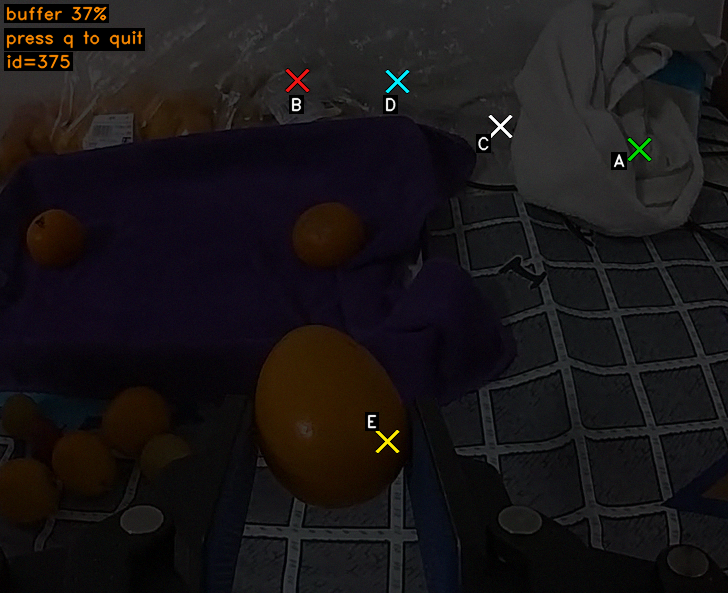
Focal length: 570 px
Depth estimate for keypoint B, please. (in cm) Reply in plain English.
The depth is 43.3 cm.
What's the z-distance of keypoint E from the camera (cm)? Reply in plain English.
Its depth is about 10.3 cm.
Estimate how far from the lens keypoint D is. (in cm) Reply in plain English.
Approximately 45.0 cm.
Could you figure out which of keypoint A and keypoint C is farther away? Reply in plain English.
I'd go with keypoint C.
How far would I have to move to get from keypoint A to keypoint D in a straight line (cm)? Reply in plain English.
roughly 21.6 cm
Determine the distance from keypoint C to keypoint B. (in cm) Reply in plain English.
Roughly 16.9 cm.
